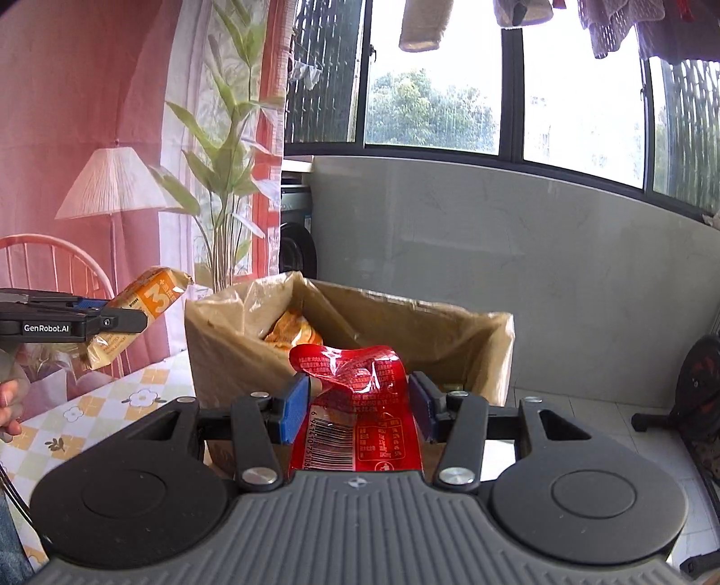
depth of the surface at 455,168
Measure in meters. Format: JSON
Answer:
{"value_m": 1.32}
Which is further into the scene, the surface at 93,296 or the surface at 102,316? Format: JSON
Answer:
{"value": "surface at 93,296"}
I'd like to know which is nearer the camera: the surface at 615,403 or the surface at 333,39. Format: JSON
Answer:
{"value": "surface at 615,403"}
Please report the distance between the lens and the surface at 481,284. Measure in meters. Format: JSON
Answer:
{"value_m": 1.42}
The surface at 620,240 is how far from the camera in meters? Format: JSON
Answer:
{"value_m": 1.12}
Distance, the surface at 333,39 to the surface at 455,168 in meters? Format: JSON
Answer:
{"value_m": 1.06}
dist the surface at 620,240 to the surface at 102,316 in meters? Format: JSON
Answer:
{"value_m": 1.64}
